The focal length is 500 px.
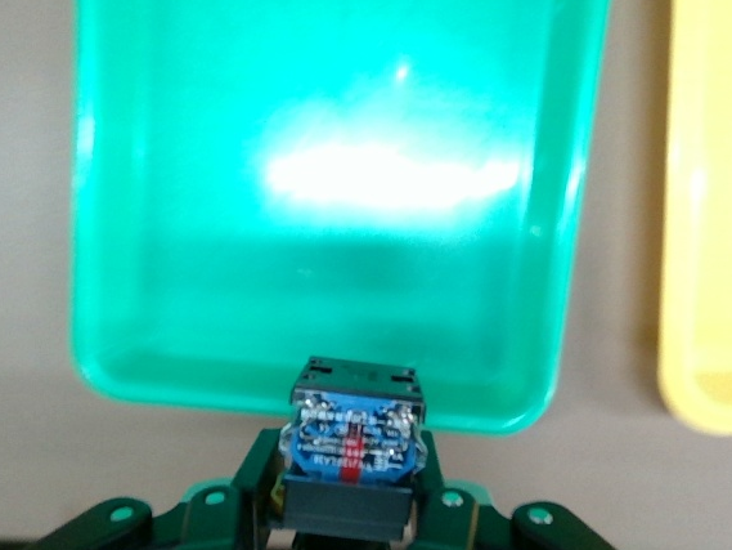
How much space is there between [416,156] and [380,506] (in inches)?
7.44

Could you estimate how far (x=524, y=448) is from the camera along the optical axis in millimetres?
285

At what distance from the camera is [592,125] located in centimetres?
24.3

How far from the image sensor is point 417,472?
0.424ft

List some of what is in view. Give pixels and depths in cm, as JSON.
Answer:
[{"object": "green tray", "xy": [328, 263], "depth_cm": 27.6}, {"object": "button", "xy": [351, 442], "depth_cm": 12.7}]

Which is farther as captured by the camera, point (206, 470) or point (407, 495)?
point (206, 470)

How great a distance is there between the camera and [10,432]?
29.5 centimetres

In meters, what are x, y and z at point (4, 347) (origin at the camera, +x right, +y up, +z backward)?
(-0.207, -0.041, -0.289)

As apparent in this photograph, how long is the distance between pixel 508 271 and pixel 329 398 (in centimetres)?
17.2

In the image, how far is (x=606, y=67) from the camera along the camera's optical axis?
0.258 meters

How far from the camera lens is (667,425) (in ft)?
0.920

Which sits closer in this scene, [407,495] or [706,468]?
[407,495]

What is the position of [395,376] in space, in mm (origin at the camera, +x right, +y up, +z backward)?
(9, -30, -145)

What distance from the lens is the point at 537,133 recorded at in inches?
10.35

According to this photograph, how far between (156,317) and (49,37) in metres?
0.158

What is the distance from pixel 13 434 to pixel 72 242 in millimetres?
121

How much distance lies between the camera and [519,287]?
10.72 inches

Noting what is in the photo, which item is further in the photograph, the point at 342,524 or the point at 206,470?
the point at 206,470
